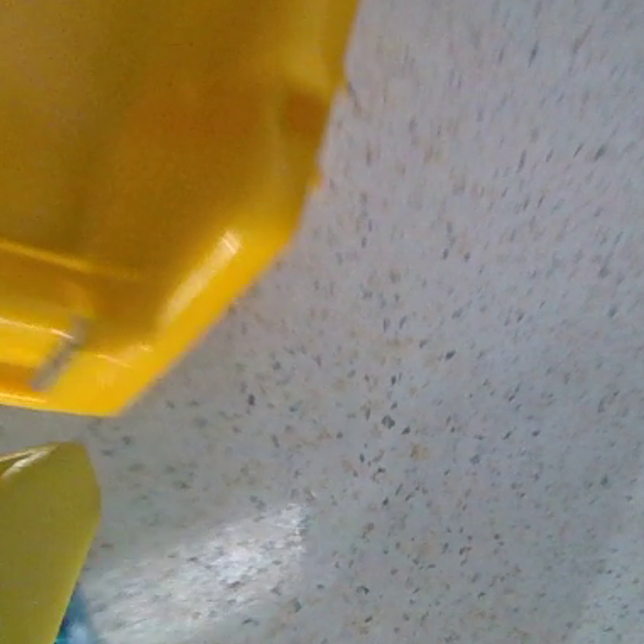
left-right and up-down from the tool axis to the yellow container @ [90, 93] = 7.1 cm to the left / 3.7 cm up
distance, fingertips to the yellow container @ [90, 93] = 10.7 cm
